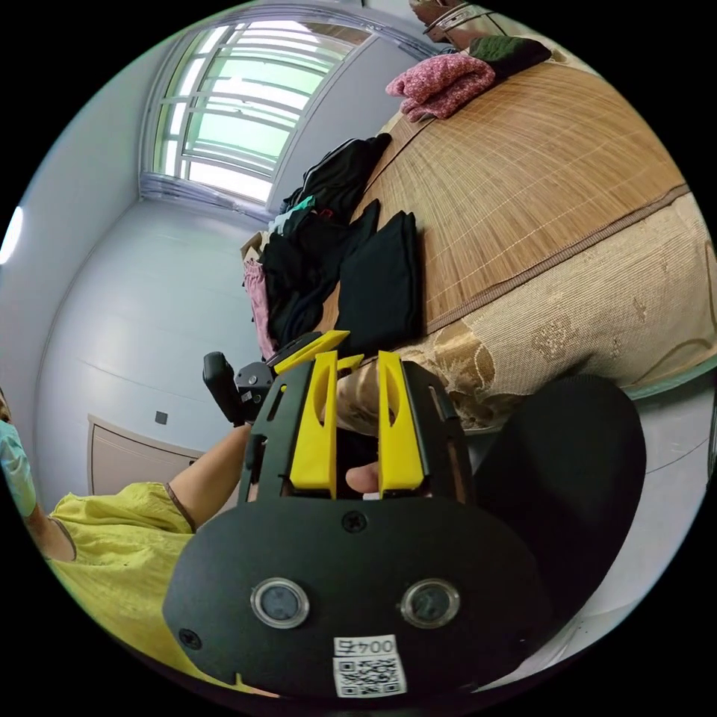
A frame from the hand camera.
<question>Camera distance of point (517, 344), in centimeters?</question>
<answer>17.1 cm</answer>
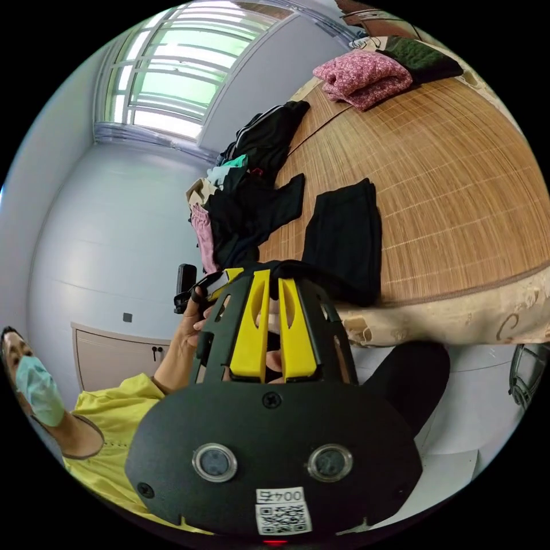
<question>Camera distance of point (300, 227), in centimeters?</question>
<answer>57.2 cm</answer>
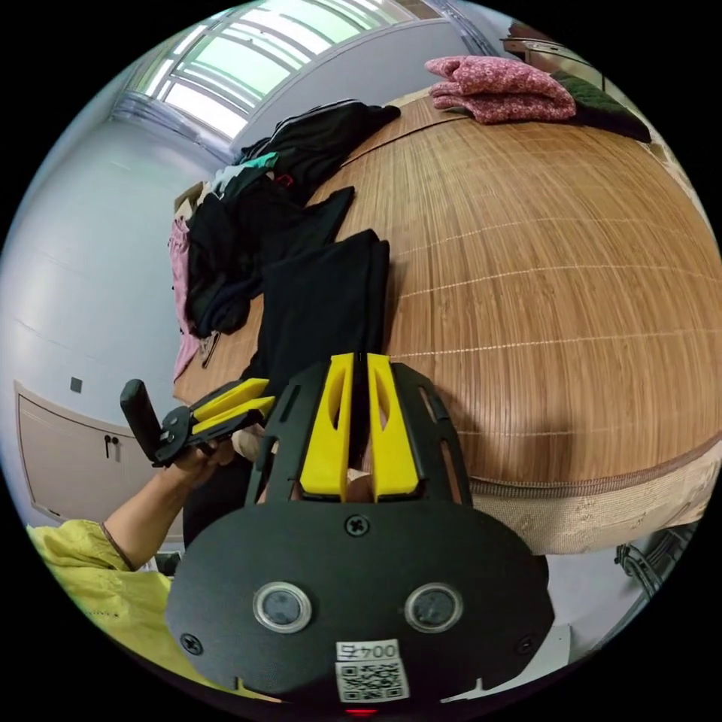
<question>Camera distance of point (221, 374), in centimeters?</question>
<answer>54.1 cm</answer>
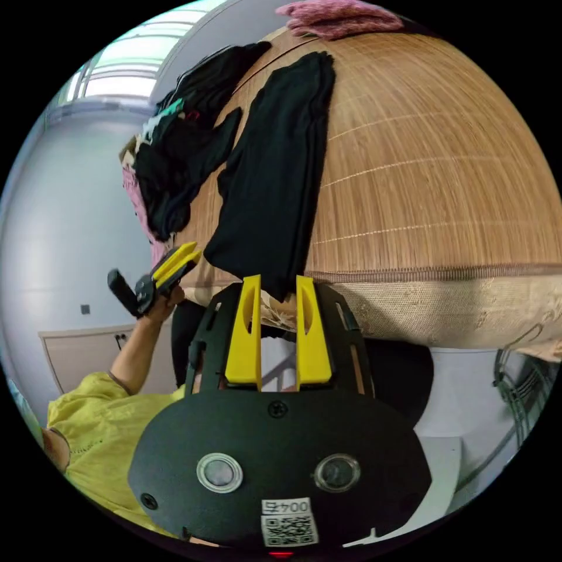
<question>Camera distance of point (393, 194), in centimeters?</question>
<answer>13.2 cm</answer>
